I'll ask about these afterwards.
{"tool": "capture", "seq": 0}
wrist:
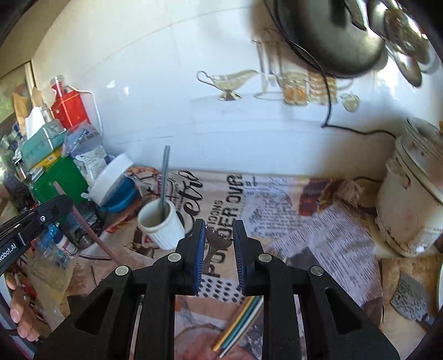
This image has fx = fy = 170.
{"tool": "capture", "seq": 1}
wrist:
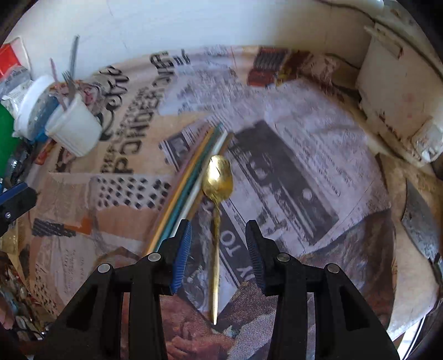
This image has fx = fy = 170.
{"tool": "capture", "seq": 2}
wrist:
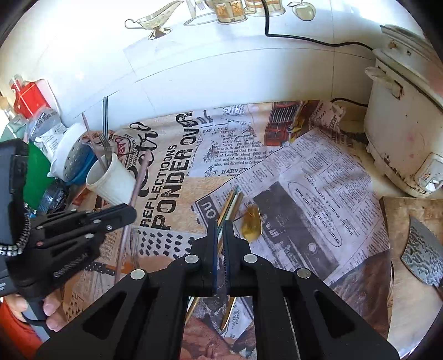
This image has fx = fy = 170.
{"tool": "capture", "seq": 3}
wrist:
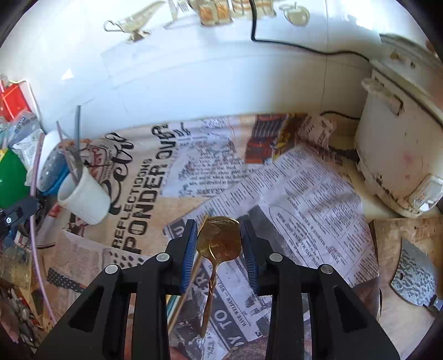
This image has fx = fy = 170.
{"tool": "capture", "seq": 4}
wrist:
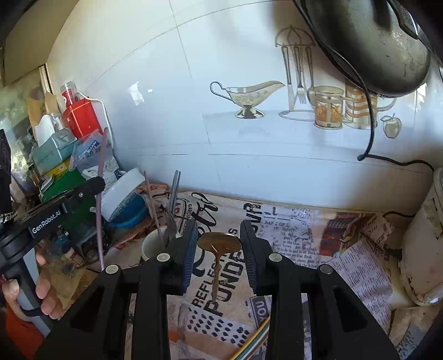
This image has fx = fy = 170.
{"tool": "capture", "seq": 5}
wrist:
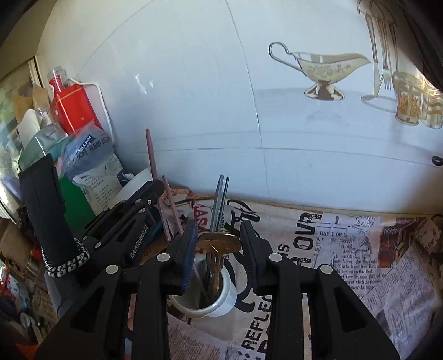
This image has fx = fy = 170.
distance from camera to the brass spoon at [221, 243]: 120 millimeters
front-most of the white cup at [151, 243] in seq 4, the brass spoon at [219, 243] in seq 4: the brass spoon
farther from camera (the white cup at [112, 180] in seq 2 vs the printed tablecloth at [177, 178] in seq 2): the printed tablecloth
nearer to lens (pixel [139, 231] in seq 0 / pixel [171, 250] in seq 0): pixel [171, 250] in seq 0
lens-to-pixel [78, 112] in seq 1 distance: 193 millimeters
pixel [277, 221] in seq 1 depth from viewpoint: 172 millimeters
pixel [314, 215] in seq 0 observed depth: 374 millimeters
